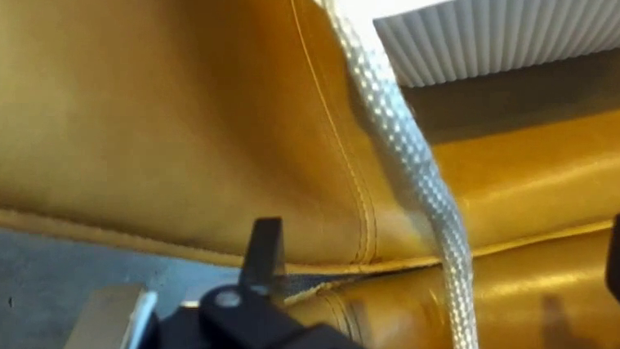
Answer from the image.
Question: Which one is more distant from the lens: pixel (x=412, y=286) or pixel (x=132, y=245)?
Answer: pixel (x=412, y=286)

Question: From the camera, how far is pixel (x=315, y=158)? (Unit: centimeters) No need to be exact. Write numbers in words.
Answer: thirty-one centimetres

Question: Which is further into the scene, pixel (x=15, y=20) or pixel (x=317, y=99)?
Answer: pixel (x=317, y=99)

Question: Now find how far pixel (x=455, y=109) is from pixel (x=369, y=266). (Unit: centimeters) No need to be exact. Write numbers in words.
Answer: eleven centimetres

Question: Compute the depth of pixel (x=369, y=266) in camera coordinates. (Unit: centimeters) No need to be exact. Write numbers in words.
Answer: thirty-two centimetres

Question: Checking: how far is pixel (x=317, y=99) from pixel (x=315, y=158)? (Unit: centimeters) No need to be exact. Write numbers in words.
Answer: five centimetres

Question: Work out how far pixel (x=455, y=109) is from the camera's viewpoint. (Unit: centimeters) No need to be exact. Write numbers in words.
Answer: thirty-five centimetres

